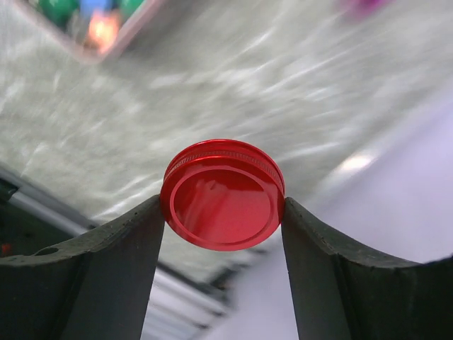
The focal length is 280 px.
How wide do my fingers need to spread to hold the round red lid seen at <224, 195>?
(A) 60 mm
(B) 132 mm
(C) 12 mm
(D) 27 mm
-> (A) 60 mm
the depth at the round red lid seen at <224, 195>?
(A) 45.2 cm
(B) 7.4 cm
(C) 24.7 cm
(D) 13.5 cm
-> (D) 13.5 cm
